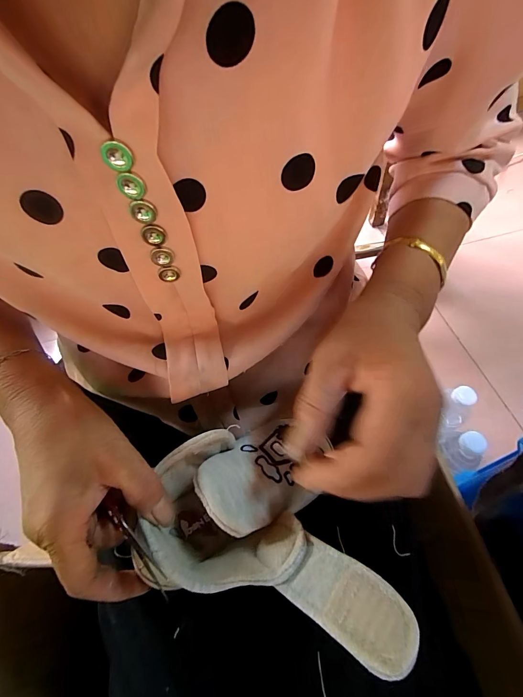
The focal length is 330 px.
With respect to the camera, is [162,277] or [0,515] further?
[0,515]

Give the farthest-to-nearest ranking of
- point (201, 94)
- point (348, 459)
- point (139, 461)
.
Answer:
point (139, 461) > point (348, 459) > point (201, 94)

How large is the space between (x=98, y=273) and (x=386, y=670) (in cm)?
24.6

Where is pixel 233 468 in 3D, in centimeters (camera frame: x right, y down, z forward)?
(-1.9, 7.8, 21.8)

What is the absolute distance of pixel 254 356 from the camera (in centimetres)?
23.5

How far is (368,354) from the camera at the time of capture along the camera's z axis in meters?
0.180

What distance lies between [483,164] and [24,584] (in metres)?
0.603

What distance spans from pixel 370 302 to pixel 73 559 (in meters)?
0.223

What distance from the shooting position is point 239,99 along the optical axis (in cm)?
13.4

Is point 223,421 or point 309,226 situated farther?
point 223,421

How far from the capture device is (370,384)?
171 mm

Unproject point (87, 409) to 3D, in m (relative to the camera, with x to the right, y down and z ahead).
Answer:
(-0.107, 0.038, 0.206)

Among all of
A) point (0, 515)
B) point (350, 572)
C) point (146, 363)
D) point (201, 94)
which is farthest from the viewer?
point (0, 515)

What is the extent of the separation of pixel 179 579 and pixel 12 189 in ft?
0.708

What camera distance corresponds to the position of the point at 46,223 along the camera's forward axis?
16.7 centimetres

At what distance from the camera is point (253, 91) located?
13.3 cm

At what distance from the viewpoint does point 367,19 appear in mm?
124

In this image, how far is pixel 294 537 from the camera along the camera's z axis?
7.84 inches

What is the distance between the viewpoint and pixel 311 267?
0.825 feet

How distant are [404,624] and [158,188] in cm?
23.3

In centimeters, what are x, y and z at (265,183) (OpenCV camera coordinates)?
(0.2, -7.8, 15.8)

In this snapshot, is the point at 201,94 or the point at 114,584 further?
the point at 114,584

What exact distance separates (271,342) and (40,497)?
0.535 feet
